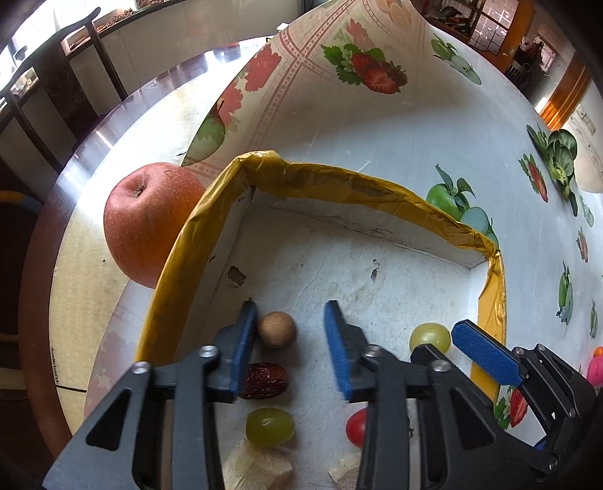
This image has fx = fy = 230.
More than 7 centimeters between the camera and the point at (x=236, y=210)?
Yes.
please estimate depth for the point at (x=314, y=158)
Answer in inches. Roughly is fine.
The depth is 6 inches.
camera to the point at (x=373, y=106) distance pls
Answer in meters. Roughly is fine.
I'd estimate 0.17 meters.
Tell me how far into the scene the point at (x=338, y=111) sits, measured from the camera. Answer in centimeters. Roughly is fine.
About 17 centimeters.
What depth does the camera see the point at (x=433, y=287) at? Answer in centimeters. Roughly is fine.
That's 14 centimeters.
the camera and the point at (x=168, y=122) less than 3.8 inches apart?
No.
